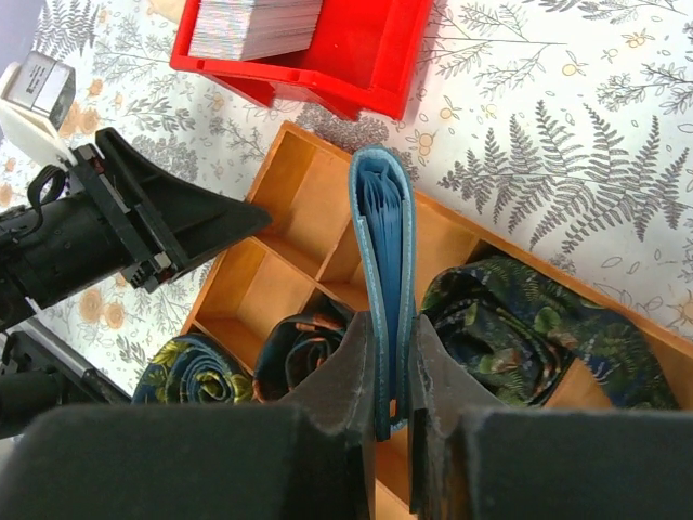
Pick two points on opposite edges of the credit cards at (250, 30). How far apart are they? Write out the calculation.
Actual size ≈ 9.4 cm
Edge pixels: (193, 30), (313, 30)
Size in the image = 313 - 193 = 120 px
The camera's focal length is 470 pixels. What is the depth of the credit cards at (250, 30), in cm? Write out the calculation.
Distance = focal length * actual size / size in the image = 470 * 9.4 / 120 = 36.8 cm
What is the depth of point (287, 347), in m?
0.303
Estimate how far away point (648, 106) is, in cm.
29.2
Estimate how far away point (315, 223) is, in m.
0.376
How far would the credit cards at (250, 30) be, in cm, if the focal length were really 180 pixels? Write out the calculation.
Distance = focal length * actual size / size in the image = 180 * 9.4 / 120 = 14.1 cm
